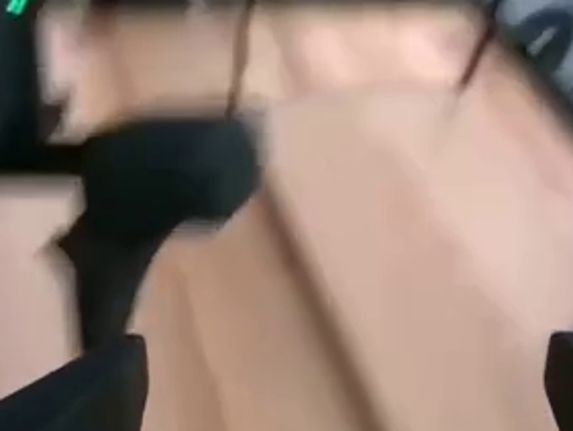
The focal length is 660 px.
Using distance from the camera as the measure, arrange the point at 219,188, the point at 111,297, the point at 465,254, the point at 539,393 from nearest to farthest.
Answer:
the point at 219,188 → the point at 111,297 → the point at 539,393 → the point at 465,254

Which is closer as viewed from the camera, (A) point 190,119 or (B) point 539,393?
(A) point 190,119

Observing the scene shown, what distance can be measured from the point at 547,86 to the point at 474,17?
0.13 meters

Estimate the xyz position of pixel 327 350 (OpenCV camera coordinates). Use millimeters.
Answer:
(25, 83, 401)

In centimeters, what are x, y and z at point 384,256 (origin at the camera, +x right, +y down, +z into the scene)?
(6.0, 2.5, 40.2)

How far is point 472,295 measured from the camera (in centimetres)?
39.4

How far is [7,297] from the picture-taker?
388mm

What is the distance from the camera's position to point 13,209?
433mm

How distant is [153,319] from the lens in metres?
0.39

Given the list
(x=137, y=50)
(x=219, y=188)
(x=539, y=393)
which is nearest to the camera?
(x=219, y=188)

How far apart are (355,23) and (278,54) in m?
0.11

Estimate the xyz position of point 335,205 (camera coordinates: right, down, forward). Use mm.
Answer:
(32, -6, 425)

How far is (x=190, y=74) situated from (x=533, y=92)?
0.33m

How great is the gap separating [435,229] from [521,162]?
11.6 centimetres

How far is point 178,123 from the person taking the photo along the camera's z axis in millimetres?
186

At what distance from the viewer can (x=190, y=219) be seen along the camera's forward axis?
0.18m

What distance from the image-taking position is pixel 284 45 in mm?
625

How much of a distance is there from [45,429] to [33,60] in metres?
0.17

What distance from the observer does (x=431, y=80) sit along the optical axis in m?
0.63

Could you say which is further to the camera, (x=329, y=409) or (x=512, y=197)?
(x=512, y=197)

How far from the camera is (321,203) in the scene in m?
0.42

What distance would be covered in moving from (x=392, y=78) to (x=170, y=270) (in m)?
0.31

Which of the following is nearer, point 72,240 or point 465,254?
point 72,240
